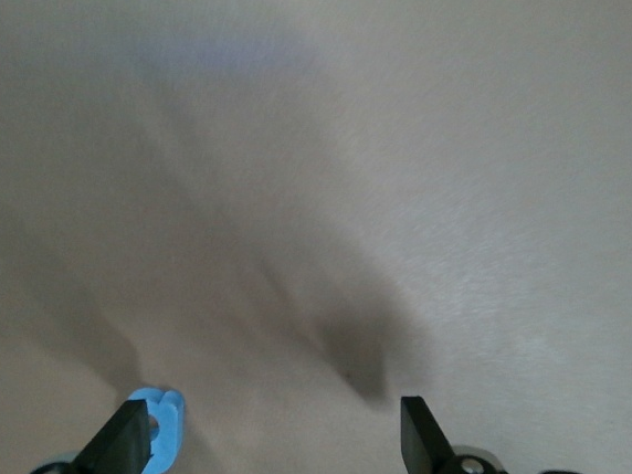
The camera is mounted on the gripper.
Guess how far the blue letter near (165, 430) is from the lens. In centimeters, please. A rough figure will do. 15 cm
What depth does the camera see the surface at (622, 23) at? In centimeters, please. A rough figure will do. 14 cm
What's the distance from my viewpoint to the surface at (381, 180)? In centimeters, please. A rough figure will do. 15 cm
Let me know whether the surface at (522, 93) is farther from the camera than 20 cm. no
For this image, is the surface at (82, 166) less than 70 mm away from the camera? no
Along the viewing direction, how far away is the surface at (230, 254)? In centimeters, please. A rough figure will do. 15 cm
